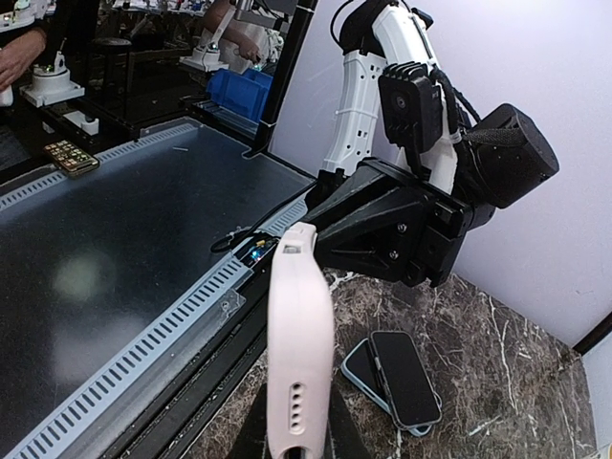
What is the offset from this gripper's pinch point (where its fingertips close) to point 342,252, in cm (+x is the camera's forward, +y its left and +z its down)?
(11.2, -2.8, -3.8)

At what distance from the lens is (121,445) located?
0.795ft

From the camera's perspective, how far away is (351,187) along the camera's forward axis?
21.5 centimetres

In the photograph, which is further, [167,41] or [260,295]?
[167,41]

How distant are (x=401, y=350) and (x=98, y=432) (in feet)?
1.28

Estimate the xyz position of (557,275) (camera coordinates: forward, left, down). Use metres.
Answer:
(0.596, -0.612, 0.106)

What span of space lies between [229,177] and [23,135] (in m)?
0.53

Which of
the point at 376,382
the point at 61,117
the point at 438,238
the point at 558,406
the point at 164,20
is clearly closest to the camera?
the point at 438,238

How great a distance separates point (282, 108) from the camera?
0.73m

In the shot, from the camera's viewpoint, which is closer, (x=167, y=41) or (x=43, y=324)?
(x=43, y=324)

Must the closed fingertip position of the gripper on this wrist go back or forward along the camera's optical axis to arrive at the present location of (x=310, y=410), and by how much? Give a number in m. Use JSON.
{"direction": "back", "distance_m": 0.040}

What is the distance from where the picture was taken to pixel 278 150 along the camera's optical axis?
0.79 m

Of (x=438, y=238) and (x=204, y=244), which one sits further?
(x=204, y=244)

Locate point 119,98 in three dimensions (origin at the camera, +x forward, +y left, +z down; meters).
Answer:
(2.309, 1.484, -1.104)

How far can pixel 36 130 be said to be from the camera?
595mm

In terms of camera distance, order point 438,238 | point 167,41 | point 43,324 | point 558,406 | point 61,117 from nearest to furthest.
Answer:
point 438,238
point 43,324
point 558,406
point 61,117
point 167,41

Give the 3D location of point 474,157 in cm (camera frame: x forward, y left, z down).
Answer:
(22.6, -13.8, -5.7)

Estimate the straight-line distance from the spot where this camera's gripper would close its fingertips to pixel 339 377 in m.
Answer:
0.33

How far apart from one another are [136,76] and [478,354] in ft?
11.98

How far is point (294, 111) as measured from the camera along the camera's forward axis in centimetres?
72.3

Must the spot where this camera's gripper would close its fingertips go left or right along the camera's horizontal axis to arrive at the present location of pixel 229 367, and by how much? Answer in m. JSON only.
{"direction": "left", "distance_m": 0.080}

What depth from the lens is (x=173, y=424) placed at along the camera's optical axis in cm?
28.2

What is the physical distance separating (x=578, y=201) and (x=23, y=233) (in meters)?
1.02

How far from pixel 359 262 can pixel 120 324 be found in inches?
11.81

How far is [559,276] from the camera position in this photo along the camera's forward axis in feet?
1.95

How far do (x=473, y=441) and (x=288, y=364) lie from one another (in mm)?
482

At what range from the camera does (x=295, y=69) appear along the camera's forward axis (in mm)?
671
